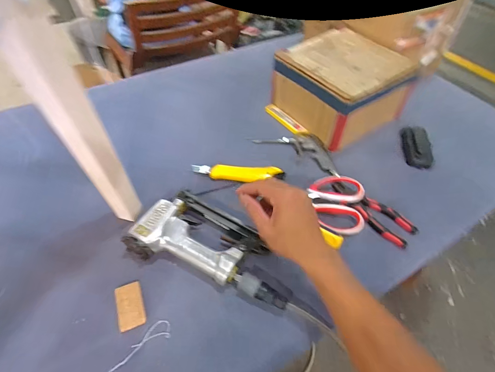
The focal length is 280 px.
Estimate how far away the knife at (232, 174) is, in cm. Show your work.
Edges: (193, 171), (284, 175)
True span parallel to the image plane ≈ 17.4 cm
Span in pixels = √((284 - 193)² + (175 - 171)²) = 91 px
Depth = focal length · true span / span in pixels = 280 · 17.4 / 91 = 53.5 cm
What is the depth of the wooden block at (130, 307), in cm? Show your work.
Edges: (125, 284), (133, 328)
True span parallel to the image plane ≈ 6.3 cm
Span in pixels = √((133 - 125)² + (328 - 284)²) = 45 px
Depth = focal length · true span / span in pixels = 280 · 6.3 / 45 = 39.2 cm
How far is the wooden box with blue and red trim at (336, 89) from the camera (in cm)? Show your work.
Edges: (274, 55), (398, 117)
True span parallel to the image plane ≈ 30.3 cm
Span in pixels = √((398 - 274)² + (117 - 55)²) = 139 px
Depth = focal length · true span / span in pixels = 280 · 30.3 / 139 = 61.0 cm
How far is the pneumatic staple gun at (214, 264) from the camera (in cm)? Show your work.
Edges: (121, 238), (286, 298)
True span parallel to the image plane ≈ 26.5 cm
Span in pixels = √((286 - 121)² + (298 - 238)²) = 176 px
Depth = focal length · true span / span in pixels = 280 · 26.5 / 176 = 42.2 cm
